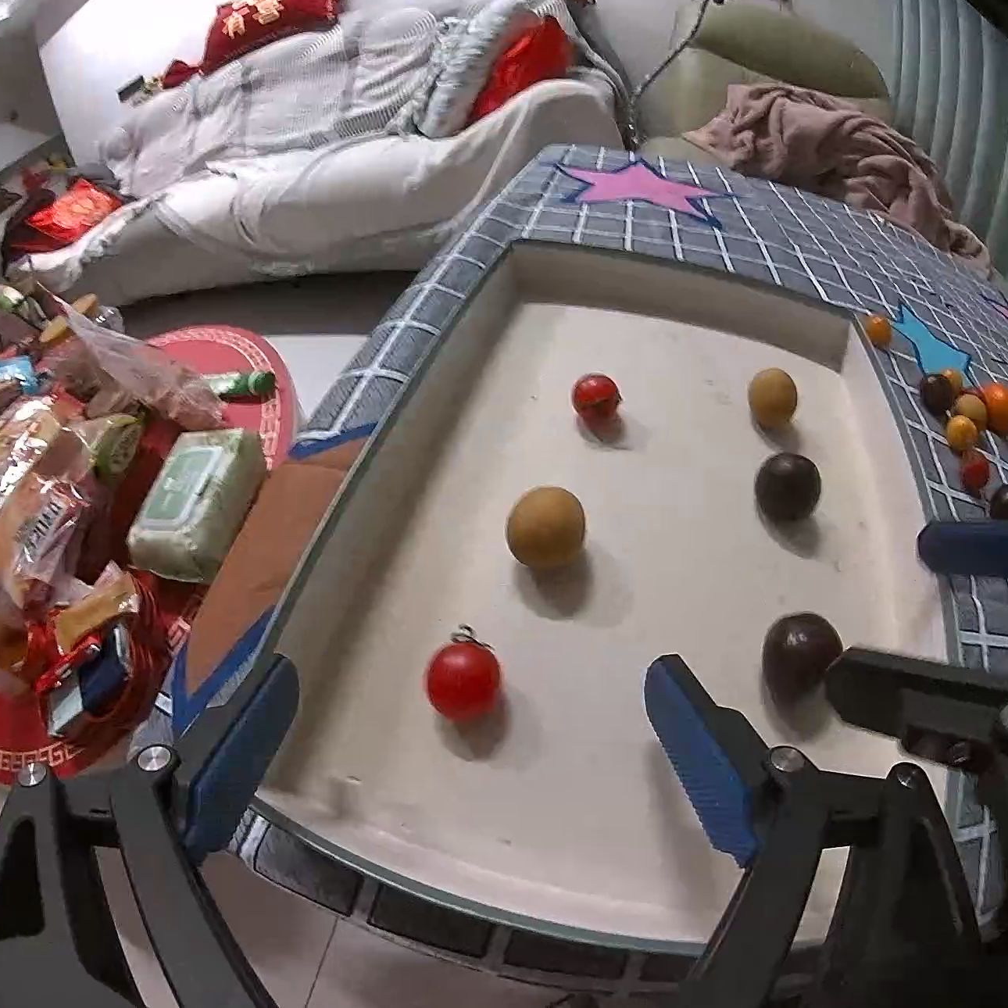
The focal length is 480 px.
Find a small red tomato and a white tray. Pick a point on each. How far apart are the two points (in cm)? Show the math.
Small red tomato: at (463, 674), depth ≈ 12.5 cm
White tray: at (550, 812), depth ≈ 11.7 cm
Gap across the image ≈ 4.7 cm
Depth gap = 12.5 - 11.7 = 0.8 cm
Distance = √(gap across the image² + depth gap²) = √(4.7² + 0.8²) = 4.8 cm
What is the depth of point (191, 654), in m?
0.15
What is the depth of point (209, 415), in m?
0.51
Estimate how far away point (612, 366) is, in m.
0.22
